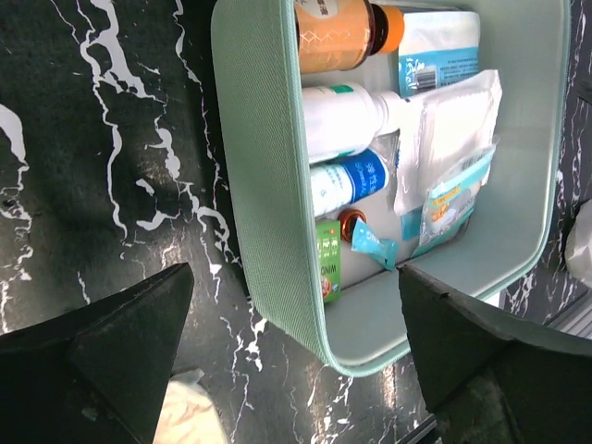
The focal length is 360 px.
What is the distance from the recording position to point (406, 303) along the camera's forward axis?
0.138 metres

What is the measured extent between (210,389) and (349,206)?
16.5cm

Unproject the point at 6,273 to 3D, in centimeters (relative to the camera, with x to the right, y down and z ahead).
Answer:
(-14.2, 2.3, 17.4)

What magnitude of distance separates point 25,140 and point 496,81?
1.055ft

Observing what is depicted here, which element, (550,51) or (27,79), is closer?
(27,79)

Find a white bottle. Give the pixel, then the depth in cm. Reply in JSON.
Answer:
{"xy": [342, 115], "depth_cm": 20.9}

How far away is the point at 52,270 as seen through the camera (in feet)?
0.606

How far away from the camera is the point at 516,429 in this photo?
7.1 centimetres

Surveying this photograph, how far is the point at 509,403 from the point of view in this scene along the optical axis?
0.234 ft

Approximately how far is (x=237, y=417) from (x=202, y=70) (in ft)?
0.787

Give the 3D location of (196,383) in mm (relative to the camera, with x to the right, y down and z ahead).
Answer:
(-68, 107, 242)

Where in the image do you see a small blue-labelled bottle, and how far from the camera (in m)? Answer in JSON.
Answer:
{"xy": [347, 180], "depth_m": 0.232}

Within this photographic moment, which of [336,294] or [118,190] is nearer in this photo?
[118,190]

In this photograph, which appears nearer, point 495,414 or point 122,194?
point 495,414

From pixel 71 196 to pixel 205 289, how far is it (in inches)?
3.71

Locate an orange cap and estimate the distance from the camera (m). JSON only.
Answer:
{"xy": [394, 30], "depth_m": 0.224}

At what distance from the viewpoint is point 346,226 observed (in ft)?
0.881

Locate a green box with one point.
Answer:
(326, 264)

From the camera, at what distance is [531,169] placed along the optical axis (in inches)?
11.70

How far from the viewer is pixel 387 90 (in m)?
0.265

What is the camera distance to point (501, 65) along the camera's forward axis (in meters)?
0.283
